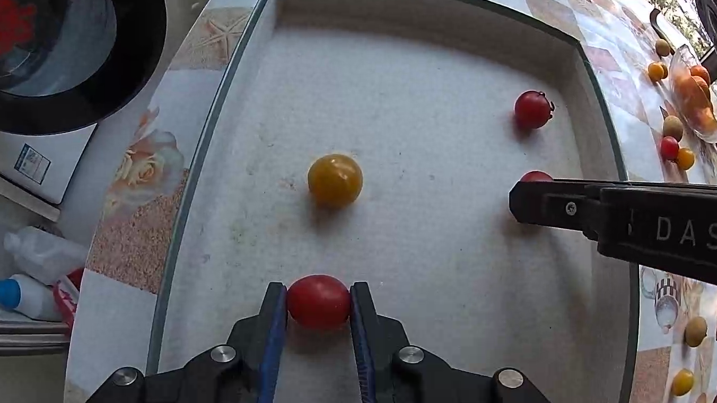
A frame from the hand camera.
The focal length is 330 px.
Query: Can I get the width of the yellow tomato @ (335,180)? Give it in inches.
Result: 0.9 in.
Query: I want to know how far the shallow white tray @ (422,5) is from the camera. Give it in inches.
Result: 6.7 in.
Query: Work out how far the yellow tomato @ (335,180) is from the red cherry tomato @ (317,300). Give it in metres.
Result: 0.047 m.
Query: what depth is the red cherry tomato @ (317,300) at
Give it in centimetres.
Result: 11.4 cm.
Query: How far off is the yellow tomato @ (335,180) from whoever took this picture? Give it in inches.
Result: 5.1 in.
